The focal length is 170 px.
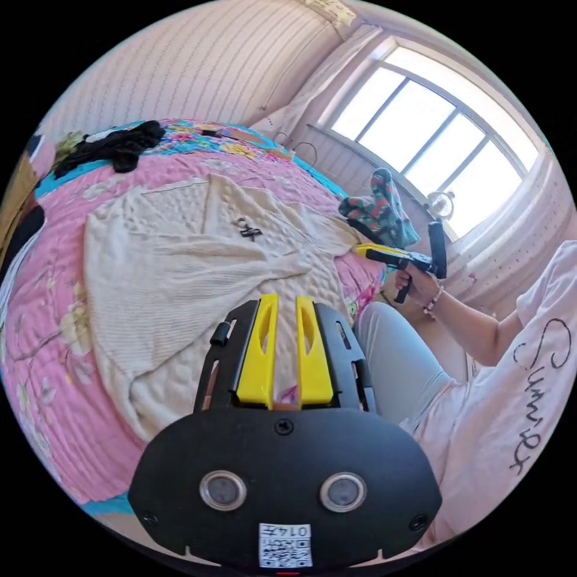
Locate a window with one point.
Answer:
(433, 126)

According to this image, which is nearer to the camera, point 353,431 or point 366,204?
point 353,431

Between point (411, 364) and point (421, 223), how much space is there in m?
1.535

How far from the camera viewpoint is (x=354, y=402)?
0.057 meters

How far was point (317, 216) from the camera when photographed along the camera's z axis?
0.598 metres

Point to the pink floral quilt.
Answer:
[36, 336]

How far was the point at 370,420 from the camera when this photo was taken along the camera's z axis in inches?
1.82

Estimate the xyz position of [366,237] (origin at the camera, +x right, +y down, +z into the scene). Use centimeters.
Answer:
(32.2, -24.4, 65.7)

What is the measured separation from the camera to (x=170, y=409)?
5.82 inches

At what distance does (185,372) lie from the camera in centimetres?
18.3

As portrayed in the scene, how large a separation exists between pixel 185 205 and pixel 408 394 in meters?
0.701

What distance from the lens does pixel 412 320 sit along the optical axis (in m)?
1.670

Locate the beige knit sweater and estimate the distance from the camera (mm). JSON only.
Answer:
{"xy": [180, 270], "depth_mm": 243}

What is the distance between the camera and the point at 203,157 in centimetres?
51.6

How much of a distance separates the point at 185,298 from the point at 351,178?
1.888 metres

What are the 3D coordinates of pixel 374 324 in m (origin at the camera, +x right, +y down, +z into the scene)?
(0.251, 0.090, 0.470)

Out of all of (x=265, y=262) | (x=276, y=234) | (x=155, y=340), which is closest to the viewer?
(x=155, y=340)

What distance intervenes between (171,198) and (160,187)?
6.7 centimetres

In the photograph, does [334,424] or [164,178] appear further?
[164,178]

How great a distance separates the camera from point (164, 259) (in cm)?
24.1
